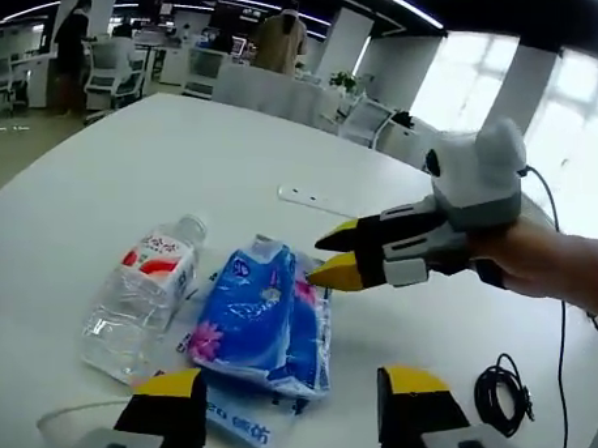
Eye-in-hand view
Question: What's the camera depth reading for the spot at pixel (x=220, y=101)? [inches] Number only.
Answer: 38.7

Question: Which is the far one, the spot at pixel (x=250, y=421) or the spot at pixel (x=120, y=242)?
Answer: spot at pixel (x=120, y=242)

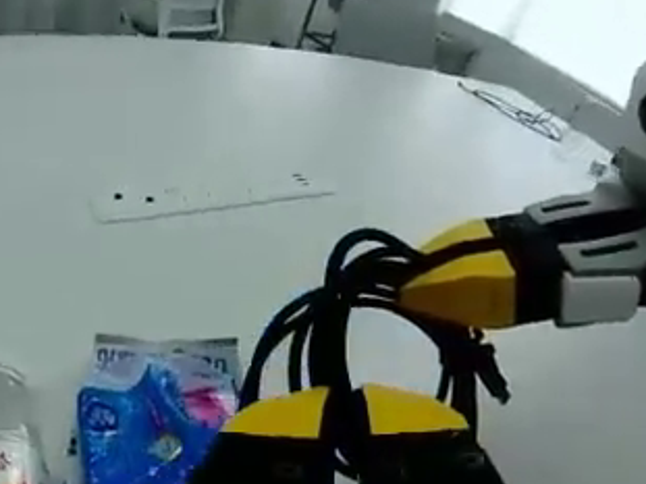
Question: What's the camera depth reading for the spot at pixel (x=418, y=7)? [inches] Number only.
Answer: 104.9

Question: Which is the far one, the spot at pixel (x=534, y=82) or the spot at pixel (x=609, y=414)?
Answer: spot at pixel (x=534, y=82)

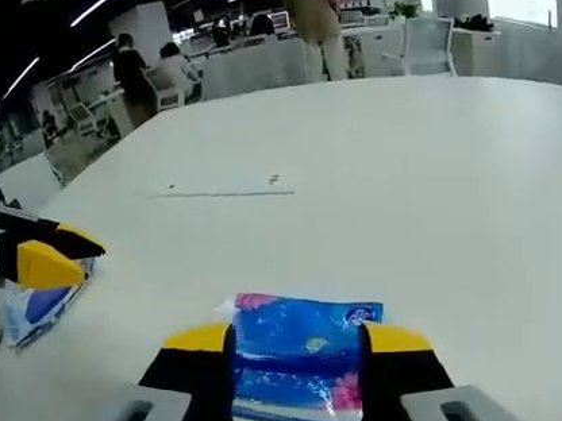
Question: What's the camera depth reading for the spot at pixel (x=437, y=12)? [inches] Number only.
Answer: 152.2

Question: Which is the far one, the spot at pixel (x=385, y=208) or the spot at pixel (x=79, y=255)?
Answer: spot at pixel (x=385, y=208)

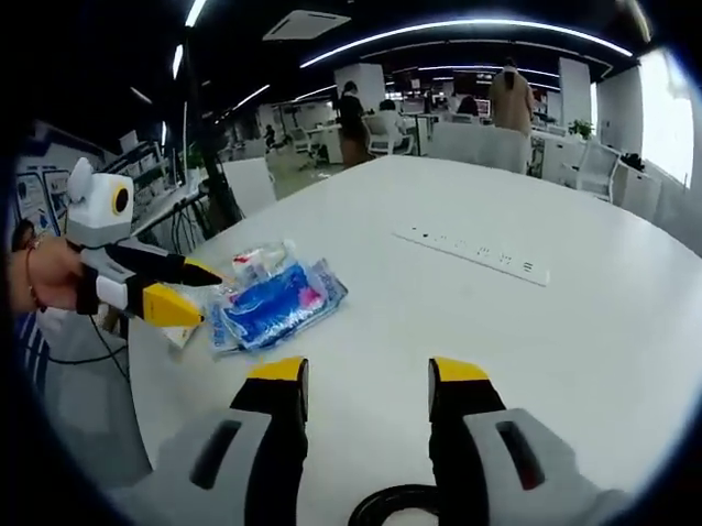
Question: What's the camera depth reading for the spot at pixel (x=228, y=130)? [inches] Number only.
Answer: 166.7

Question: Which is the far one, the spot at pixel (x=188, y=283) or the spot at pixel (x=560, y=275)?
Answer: spot at pixel (x=560, y=275)

